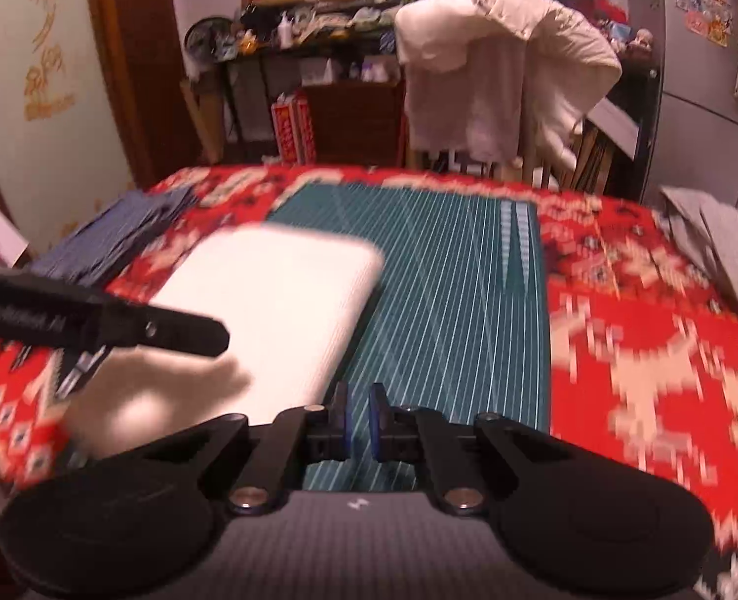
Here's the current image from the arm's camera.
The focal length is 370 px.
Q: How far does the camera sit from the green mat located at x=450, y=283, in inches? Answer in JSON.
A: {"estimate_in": 11.6}
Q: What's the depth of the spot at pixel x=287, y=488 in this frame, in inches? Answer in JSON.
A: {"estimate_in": 2.4}
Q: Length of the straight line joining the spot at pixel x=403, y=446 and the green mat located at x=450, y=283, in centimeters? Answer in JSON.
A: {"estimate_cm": 22.0}
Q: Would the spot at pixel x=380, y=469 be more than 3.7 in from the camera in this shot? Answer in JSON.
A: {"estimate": true}
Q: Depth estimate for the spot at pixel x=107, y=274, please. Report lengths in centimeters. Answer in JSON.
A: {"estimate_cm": 33.8}
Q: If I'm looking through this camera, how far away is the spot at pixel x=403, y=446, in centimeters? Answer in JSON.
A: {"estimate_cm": 8.9}
